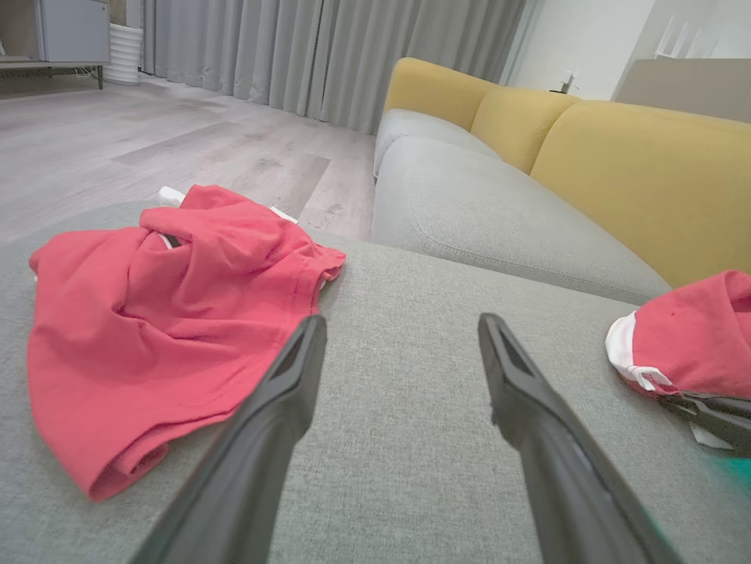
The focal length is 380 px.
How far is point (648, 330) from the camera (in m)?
0.325
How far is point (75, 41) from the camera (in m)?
1.932
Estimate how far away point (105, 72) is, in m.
2.388
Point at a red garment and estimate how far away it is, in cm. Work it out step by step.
Location: (167, 322)
Endpoints: (31, 403), (292, 223)
Size in the image = sqrt((292 - 31)**2 + (403 - 223)**2) = 317 px
Physical size ~ 18.8 cm
Depth = focal length * physical size / size in the image = 380 * 18.8 / 317 = 22.5 cm
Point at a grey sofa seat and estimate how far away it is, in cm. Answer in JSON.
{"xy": [465, 212], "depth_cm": 70.6}
